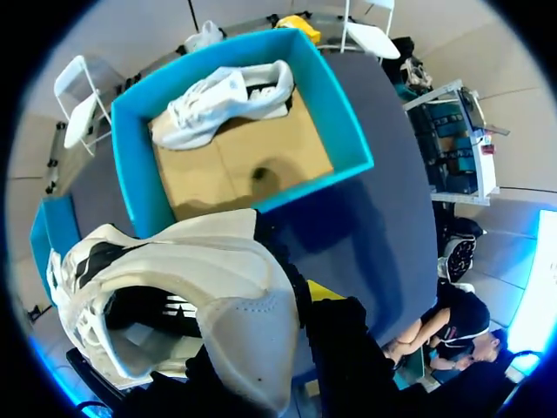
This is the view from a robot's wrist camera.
* **pixel (306, 275) camera range (centimeters):** 40.0
* **closer to viewer pixel (322, 80) vs pixel (405, 250):** pixel (322, 80)
* **pixel (359, 176) depth (centimeters):** 39.9
* **pixel (306, 275) distance from pixel (359, 176) (centimeters):** 25.8
